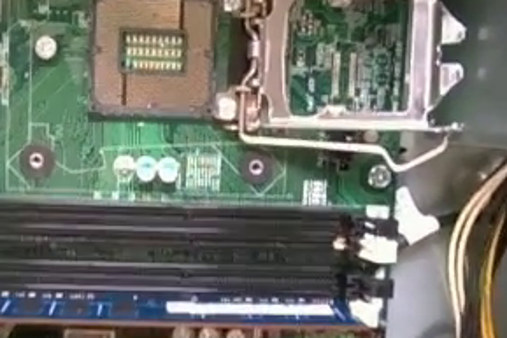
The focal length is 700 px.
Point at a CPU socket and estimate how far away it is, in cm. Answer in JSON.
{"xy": [158, 53], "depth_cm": 23.3}
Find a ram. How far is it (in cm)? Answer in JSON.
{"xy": [153, 307], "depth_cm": 22.4}
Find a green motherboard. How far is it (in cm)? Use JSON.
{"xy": [23, 109], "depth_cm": 23.4}
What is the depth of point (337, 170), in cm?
23.1
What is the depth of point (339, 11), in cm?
23.4
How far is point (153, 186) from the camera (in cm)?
23.8
